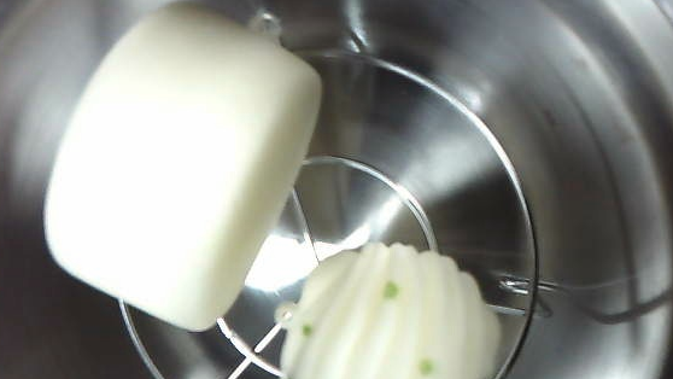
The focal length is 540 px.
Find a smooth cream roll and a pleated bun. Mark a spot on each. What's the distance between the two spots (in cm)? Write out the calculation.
Smooth cream roll: pixel (177, 159), depth ~ 9.2 cm
Pleated bun: pixel (387, 363), depth ~ 10.3 cm
Difference across the image ~ 5.1 cm
Depth difference = 10.3 - 9.2 = 1.1 cm
Straight-line distance = sqrt(difference across the image**2 + depth difference**2) = sqrt(5.1**2 + 1.1**2) = 5.2 cm
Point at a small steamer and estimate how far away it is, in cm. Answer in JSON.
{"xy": [612, 159], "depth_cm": 13.1}
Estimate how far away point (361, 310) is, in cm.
10.7
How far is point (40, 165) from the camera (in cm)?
13.9
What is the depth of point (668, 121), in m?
0.118
